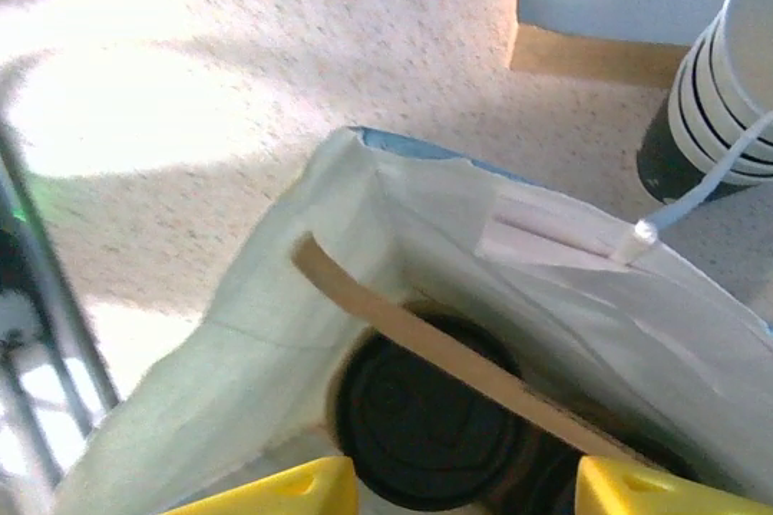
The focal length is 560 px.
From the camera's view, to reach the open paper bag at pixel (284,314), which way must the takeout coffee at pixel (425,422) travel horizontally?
Left

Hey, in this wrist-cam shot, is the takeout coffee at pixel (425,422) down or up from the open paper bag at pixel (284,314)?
Down

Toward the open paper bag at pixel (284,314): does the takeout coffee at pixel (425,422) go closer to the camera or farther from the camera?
Closer

